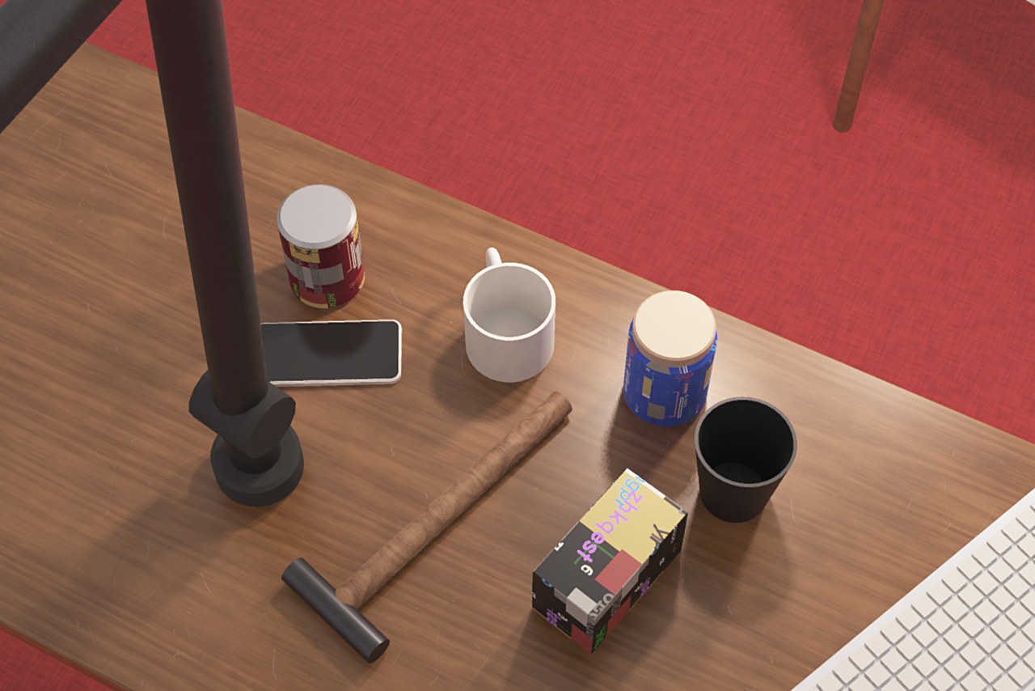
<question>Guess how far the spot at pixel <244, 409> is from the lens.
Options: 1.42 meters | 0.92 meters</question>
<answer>1.42 meters</answer>
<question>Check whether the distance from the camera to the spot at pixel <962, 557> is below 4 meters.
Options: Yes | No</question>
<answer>Yes</answer>
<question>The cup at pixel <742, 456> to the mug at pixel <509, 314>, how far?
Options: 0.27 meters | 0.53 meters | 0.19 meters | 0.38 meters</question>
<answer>0.27 meters</answer>
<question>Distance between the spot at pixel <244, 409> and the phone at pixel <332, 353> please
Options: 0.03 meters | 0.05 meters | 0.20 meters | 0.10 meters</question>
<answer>0.20 meters</answer>
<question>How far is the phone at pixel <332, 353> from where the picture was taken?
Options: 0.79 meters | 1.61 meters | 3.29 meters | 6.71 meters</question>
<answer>1.61 meters</answer>
